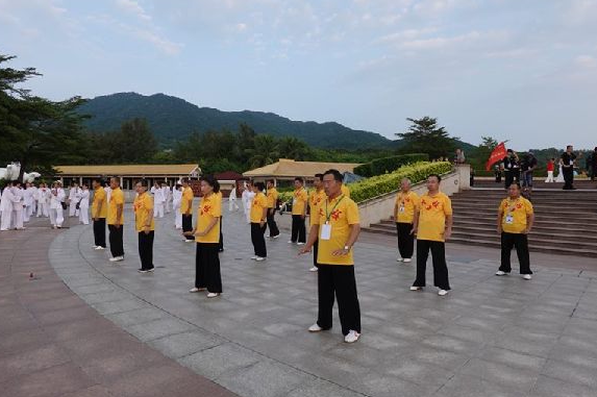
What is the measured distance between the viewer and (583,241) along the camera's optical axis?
10611 mm

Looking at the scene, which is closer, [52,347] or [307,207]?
[52,347]

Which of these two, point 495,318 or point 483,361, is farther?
point 495,318

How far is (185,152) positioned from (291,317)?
67179 millimetres

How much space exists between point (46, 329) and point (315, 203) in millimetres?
5076

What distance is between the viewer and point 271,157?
5203cm

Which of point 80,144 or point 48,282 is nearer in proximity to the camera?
point 48,282

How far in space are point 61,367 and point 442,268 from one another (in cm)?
502

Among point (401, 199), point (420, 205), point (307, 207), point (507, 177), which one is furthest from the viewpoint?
point (507, 177)

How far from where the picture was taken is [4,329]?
4606 millimetres

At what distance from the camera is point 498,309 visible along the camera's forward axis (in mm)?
5495

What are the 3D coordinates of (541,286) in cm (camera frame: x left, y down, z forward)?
(-398, 144, 686)

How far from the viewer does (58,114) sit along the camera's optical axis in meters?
29.7

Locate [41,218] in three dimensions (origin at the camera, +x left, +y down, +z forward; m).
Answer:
(12.54, 0.96, 20.45)

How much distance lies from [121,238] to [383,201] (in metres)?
9.80

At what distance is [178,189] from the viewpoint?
687 inches

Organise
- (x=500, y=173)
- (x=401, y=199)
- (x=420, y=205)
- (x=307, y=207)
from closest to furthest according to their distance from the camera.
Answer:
(x=420, y=205) < (x=401, y=199) < (x=307, y=207) < (x=500, y=173)

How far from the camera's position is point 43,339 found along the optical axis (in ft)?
14.2

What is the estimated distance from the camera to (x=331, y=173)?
443 cm

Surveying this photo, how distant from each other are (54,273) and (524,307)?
7.64 m

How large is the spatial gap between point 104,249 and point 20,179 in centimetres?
2548

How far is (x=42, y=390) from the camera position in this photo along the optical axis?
10.7 feet

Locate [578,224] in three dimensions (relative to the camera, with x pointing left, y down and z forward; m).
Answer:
(-7.81, 0.73, 11.65)
